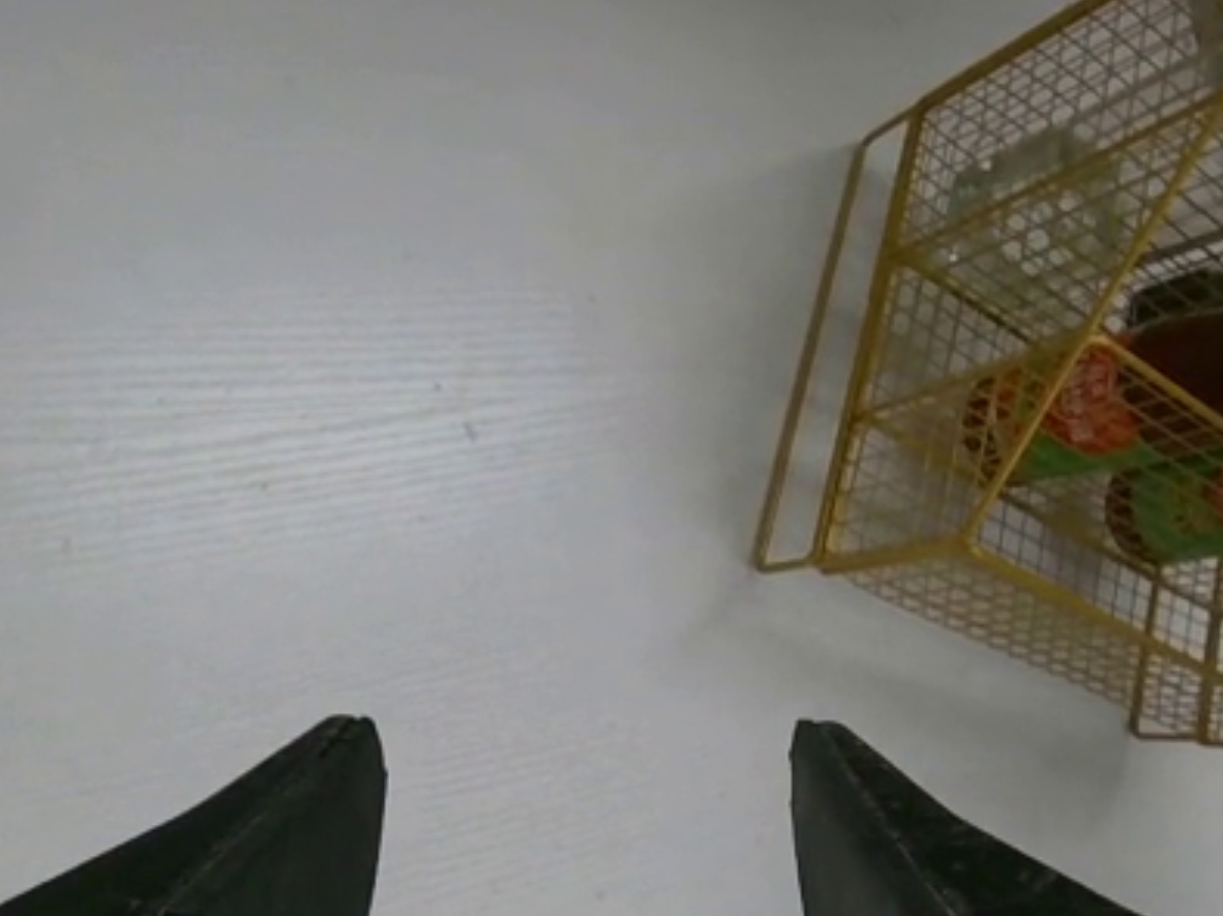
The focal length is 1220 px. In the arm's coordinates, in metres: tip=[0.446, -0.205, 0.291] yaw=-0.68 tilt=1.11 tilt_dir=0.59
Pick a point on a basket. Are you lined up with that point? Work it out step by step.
Basket: pixel (1131, 147)
Going straight down, the gripper lands at: (173, 770)
Error right in the picture ~ 0.273 m
Error up in the picture ~ 0.208 m
Picture right, in the arm's axes = (cos(yaw), sin(yaw)) = (cos(-0.68), sin(-0.68)) = (0.778, -0.629)
Picture up, in the arm's axes = (-sin(yaw), cos(yaw)) = (0.629, 0.778)
Move = error right * picture right + error up * picture up = 0.273 * (0.778, -0.629) + 0.208 * (0.629, 0.778) = (0.343, -0.010) m
Target = tip + move = (0.446, -0.205) + (0.343, -0.010) = (0.789, -0.215) m
Distance to move = sqrt(0.343**2 + (-0.010)**2) = 0.343 m
Lined up (within 0.02 m)? 0.343 >= 0.02, so no
